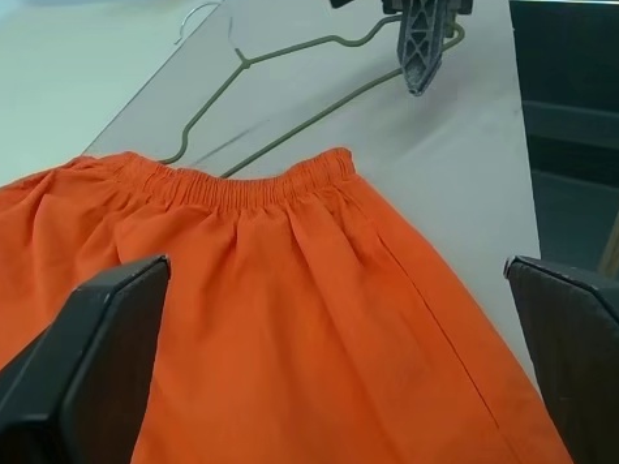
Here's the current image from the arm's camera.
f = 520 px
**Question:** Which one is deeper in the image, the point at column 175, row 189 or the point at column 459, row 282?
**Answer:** The point at column 175, row 189 is the more distant one.

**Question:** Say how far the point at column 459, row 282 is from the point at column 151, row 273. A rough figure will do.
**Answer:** Roughly 210 millimeters.

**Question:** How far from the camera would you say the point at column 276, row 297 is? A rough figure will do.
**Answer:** It's about 283 millimeters away.

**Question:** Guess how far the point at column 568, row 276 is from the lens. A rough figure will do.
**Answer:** I'd estimate 87 millimeters.

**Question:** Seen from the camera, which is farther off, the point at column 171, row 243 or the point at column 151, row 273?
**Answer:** The point at column 171, row 243 is further.

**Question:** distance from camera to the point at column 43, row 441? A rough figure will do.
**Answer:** Approximately 58 millimeters.

